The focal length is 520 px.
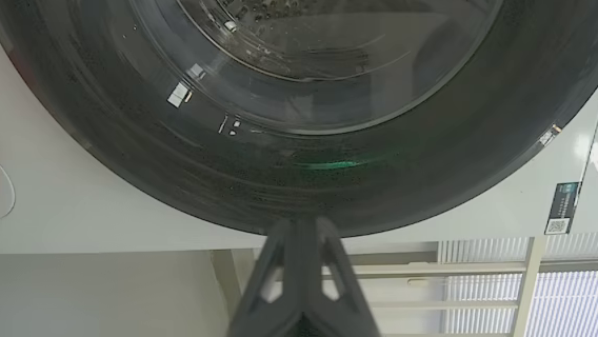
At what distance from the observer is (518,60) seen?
0.43 m

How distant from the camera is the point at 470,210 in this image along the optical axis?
20.77 inches

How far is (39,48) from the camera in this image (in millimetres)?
413

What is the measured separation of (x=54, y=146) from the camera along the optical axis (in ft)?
1.60
